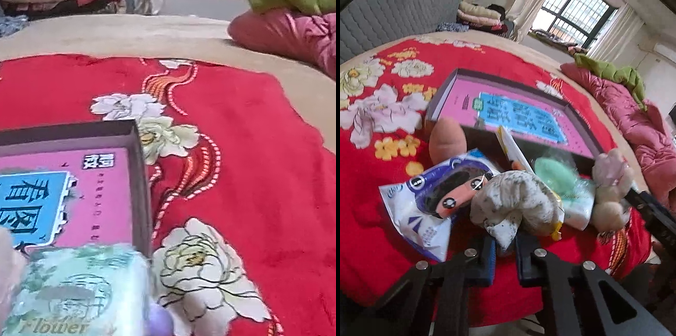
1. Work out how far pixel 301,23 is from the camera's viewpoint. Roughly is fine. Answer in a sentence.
Pixel 301,23 sits 92cm from the camera.
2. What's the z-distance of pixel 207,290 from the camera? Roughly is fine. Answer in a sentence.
The distance from the camera to pixel 207,290 is 19cm.
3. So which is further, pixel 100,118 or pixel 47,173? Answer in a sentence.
Of the two, pixel 100,118 and pixel 47,173, the farther is pixel 100,118.
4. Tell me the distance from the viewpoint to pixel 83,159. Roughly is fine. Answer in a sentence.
Looking through the camera, pixel 83,159 is about 36cm away.
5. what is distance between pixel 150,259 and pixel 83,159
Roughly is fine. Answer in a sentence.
Going straight from pixel 150,259 to pixel 83,159 covers 20cm.
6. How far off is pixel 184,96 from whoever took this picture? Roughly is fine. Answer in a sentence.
From where the picture was taken, pixel 184,96 is about 53cm away.
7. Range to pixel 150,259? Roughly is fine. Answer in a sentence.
Pixel 150,259 has a depth from the camera of 19cm.
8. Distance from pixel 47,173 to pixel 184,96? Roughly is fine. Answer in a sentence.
Between pixel 184,96 and pixel 47,173, the distance is 27cm.
